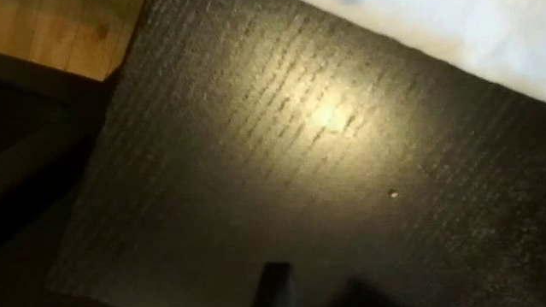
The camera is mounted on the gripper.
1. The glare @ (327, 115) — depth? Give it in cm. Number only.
27.9
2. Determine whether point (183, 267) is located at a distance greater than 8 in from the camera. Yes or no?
Yes.
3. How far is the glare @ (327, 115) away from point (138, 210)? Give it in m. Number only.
0.107
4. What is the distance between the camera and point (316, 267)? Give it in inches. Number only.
12.6
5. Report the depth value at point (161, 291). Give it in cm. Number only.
33.9
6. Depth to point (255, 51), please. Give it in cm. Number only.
27.0
